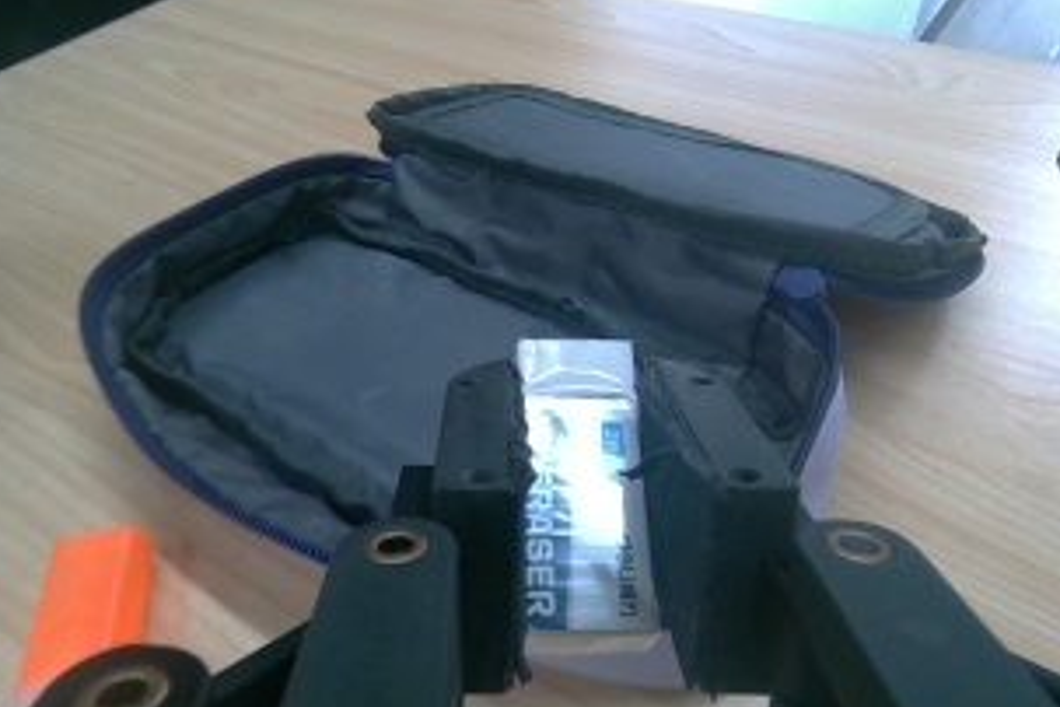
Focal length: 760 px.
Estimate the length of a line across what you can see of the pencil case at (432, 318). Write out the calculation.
Actual size ≈ 26.0 cm
Edges: (88, 355), (982, 261)
Size in pixels = √((982 − 88)² + (355 − 261)²) = 899 px
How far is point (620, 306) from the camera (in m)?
0.248
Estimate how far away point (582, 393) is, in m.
0.104
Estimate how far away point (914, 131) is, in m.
0.329
